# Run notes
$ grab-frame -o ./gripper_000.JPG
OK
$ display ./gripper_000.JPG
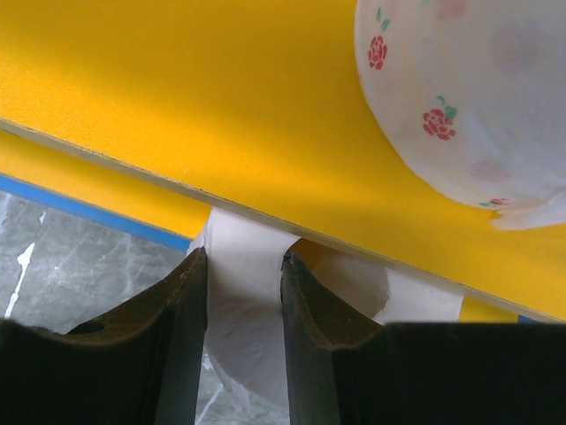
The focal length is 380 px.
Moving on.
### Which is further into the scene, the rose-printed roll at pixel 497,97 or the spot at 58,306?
My answer is the spot at 58,306.

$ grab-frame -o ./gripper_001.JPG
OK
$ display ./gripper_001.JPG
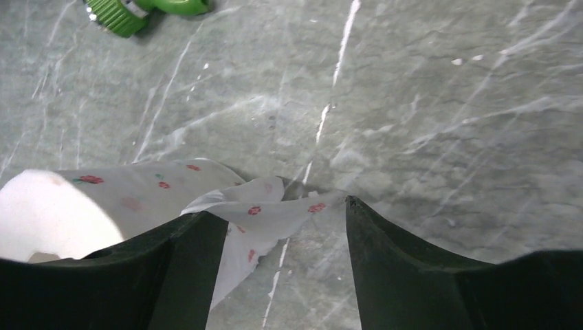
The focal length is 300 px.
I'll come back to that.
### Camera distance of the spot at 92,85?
Depth: 26.7 cm.

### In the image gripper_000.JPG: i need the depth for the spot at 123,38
I'd estimate 10.6 cm.

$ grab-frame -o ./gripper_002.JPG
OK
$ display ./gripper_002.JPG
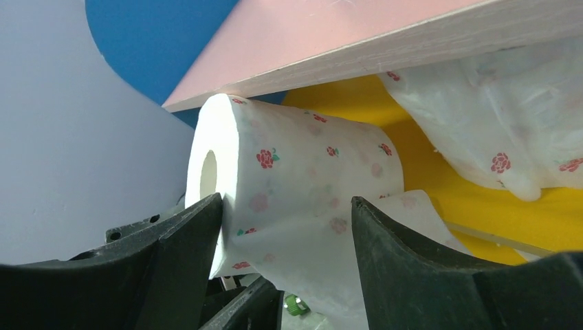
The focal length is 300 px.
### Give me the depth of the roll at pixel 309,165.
15.4 cm.

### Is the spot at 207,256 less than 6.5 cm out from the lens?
no

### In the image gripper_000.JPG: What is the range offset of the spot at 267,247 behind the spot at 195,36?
The spot at 267,247 sits 2.8 cm further back.

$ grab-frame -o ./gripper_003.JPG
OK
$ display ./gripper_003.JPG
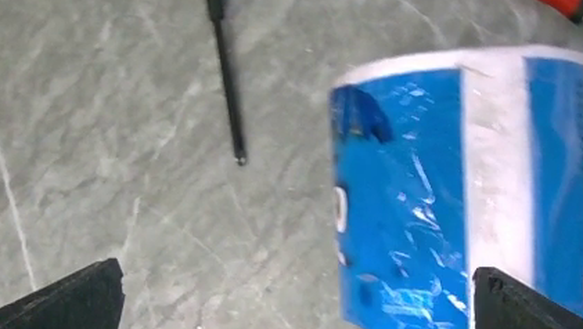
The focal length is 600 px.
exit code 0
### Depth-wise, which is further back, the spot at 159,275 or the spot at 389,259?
It's the spot at 159,275.

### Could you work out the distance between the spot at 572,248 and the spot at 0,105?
~33.6 cm

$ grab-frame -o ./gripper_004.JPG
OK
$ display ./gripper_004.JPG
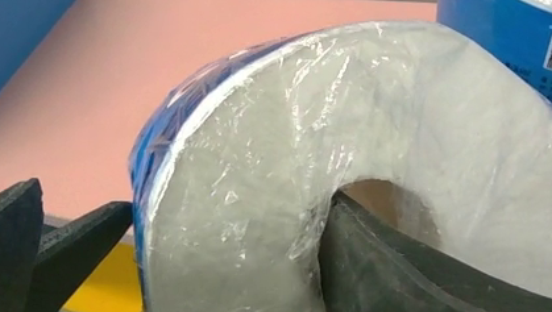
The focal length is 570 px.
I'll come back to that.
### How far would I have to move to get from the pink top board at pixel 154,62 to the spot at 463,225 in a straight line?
My estimate is 26.2 cm.

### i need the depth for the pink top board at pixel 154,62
Its depth is about 35.8 cm.

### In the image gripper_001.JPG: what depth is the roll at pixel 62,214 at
About 12.4 cm.

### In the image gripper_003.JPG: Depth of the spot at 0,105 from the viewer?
Around 38.1 cm.

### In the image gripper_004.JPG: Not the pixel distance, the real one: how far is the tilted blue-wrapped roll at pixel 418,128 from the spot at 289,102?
Straight line: 3.0 cm.

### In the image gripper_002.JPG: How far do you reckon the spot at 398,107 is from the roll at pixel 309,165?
Approximately 13.4 cm.

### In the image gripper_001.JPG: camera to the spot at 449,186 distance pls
18.2 cm from the camera.

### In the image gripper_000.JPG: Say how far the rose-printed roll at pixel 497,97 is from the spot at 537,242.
approx 6.8 cm

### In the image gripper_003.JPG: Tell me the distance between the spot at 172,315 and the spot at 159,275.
Best guess: 2.4 cm.

